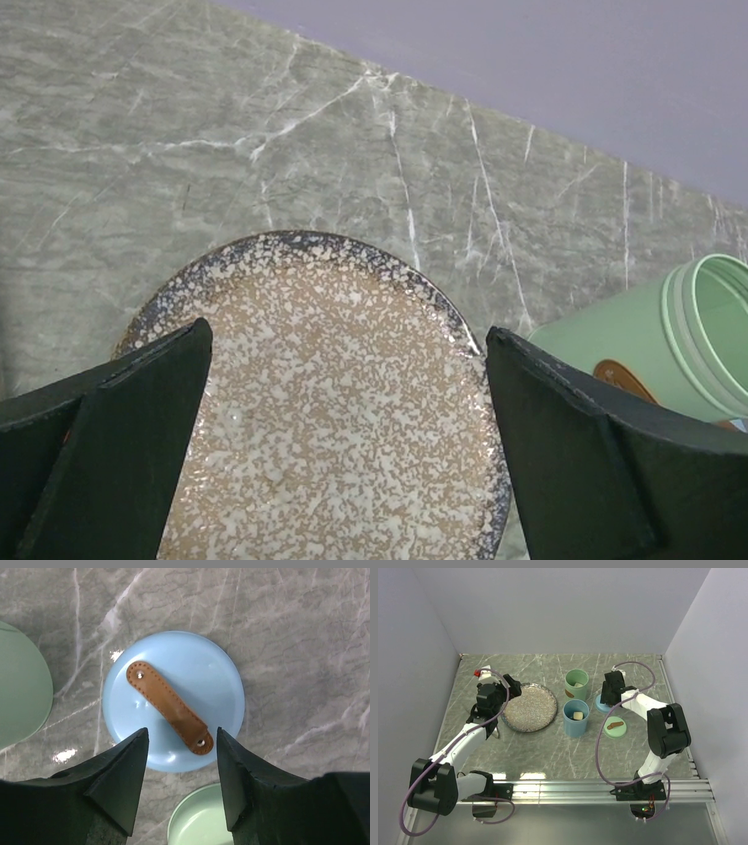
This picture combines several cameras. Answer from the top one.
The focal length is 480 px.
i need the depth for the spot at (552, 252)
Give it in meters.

Approximately 0.490 m.

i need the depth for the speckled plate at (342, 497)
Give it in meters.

Approximately 0.302 m.

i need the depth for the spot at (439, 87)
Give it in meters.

Approximately 0.517 m.

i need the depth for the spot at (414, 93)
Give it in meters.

Approximately 0.498 m.

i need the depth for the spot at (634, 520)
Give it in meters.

Approximately 0.068 m.

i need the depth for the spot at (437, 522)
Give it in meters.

Approximately 0.321 m.

